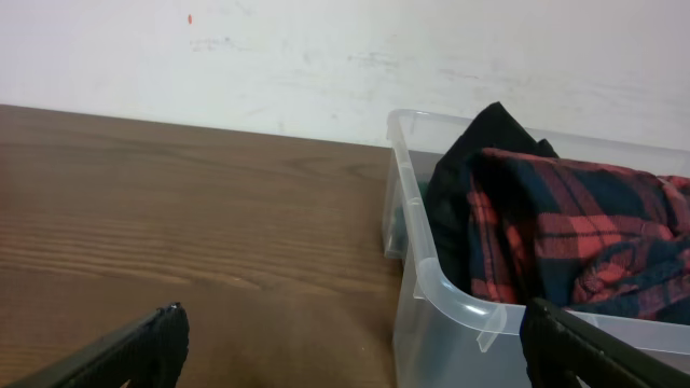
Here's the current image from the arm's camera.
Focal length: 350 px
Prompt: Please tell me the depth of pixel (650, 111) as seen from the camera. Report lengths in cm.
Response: Close to 60.6 centimeters.

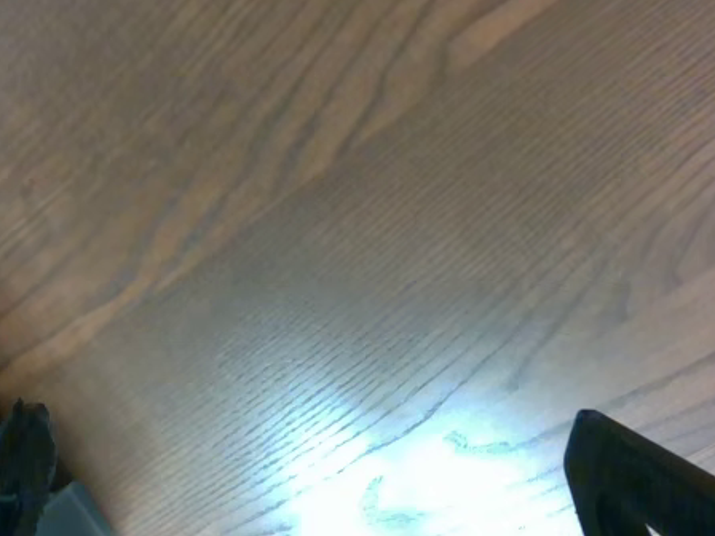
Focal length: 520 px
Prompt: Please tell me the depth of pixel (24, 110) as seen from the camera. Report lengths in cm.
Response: Close to 29.8 centimeters.

